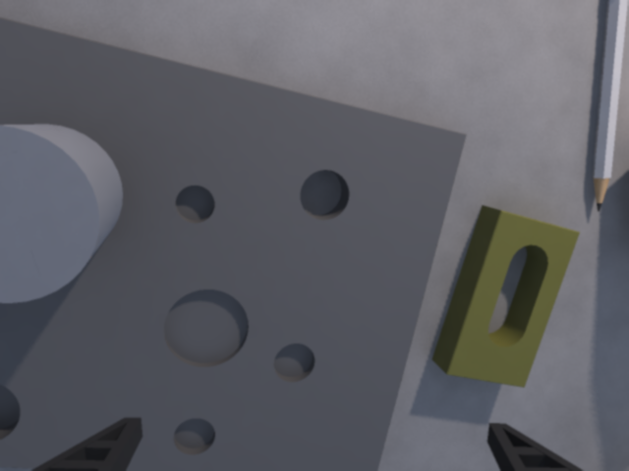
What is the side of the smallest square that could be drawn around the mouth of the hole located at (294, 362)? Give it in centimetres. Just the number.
2.0
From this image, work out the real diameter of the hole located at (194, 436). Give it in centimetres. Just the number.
1.9
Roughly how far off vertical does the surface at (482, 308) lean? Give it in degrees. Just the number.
90
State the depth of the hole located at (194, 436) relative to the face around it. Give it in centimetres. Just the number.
0.5
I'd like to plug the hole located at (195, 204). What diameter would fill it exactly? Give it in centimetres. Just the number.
1.6
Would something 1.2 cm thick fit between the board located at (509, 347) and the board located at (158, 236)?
Yes
